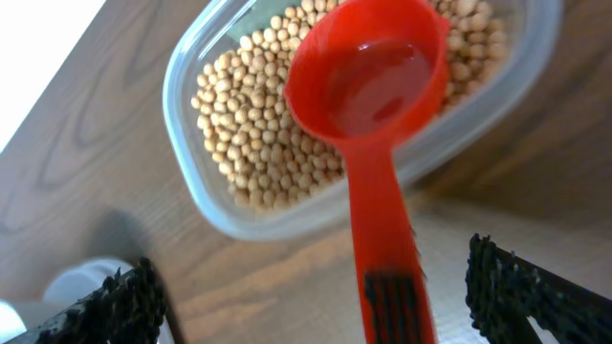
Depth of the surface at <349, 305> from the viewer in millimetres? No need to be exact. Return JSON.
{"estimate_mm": 185}

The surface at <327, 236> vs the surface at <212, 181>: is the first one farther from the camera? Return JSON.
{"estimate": true}

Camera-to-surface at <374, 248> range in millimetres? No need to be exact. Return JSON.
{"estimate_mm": 97}

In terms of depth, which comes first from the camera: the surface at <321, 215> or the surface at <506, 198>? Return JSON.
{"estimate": "surface at <321, 215>"}

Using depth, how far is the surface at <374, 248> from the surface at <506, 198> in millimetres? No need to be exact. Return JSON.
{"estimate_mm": 97}

